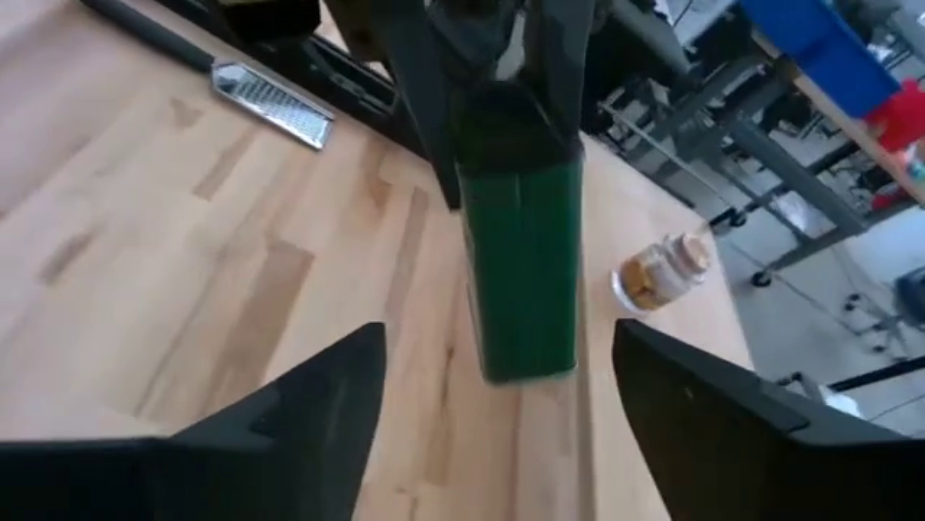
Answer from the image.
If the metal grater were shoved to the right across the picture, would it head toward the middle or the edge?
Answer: the middle
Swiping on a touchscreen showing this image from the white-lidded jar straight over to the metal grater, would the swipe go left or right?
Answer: left
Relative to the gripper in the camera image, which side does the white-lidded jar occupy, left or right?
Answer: right
